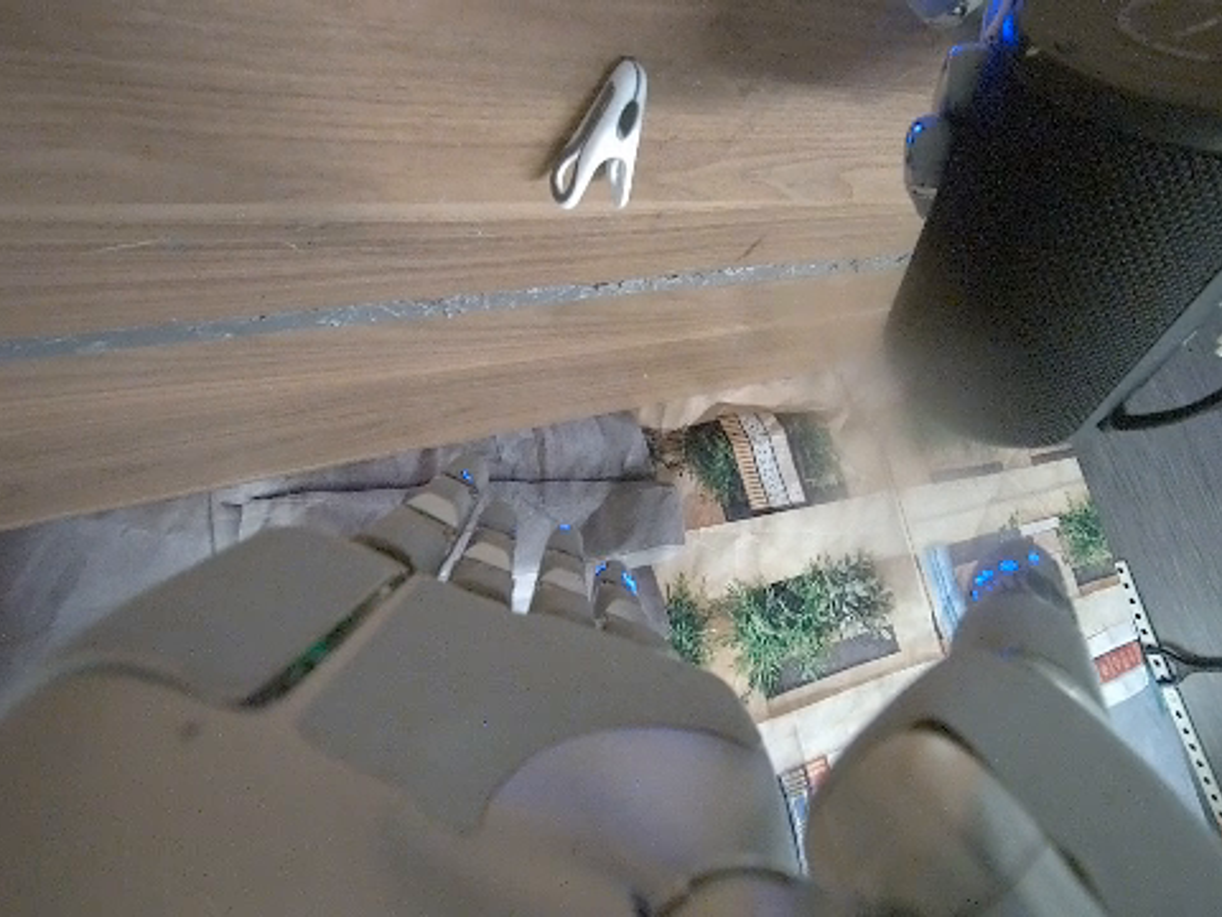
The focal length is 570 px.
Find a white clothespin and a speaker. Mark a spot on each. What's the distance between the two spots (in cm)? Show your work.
White clothespin: at (602, 141), depth ≈ 23.0 cm
Speaker: at (1162, 123), depth ≈ 11.6 cm
Difference across the image ≈ 13.2 cm
Depth difference = 23.0 - 11.6 = 11.4 cm
Total distance = √(difference across the image² + depth difference²) = √(13.2² + 11.4²) = 17.4 cm
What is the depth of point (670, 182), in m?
0.296
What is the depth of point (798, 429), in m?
0.744
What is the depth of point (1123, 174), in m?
0.124
